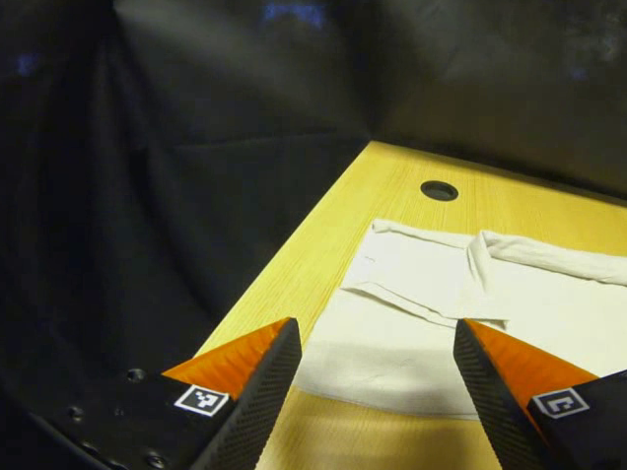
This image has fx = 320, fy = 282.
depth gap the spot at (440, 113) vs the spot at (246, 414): 321 mm
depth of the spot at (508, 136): 382 mm
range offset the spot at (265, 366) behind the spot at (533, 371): 29 mm
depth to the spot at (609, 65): 215 mm
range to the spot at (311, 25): 356 mm
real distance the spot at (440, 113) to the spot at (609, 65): 278 mm
